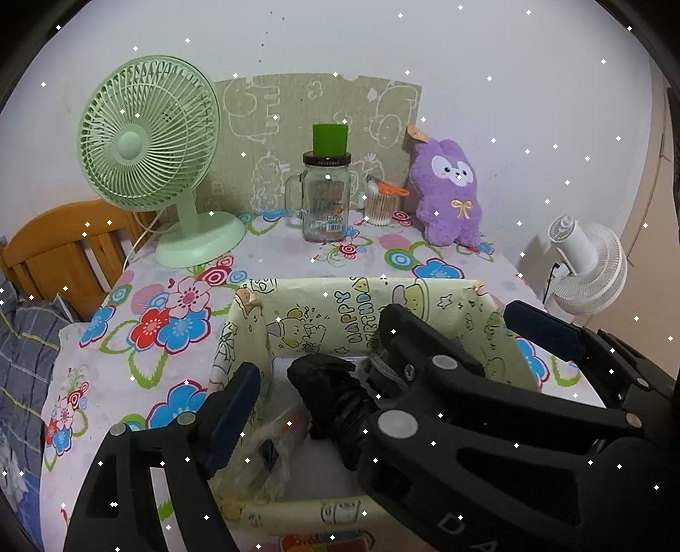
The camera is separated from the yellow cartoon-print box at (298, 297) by 0.190 m.
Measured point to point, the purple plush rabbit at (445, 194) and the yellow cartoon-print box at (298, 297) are 0.353 m apart.
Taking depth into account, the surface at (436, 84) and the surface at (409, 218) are 0.301 m apart.
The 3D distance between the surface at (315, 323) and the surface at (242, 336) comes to 0.061 m.
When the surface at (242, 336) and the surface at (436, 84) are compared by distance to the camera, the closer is the surface at (242, 336).
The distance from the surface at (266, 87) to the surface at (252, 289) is 0.414 m.
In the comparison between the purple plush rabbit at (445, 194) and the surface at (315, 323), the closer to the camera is the surface at (315, 323).
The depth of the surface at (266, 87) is 0.345 m.
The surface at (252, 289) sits 0.183 m from the camera.
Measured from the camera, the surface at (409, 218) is 0.519 m away.
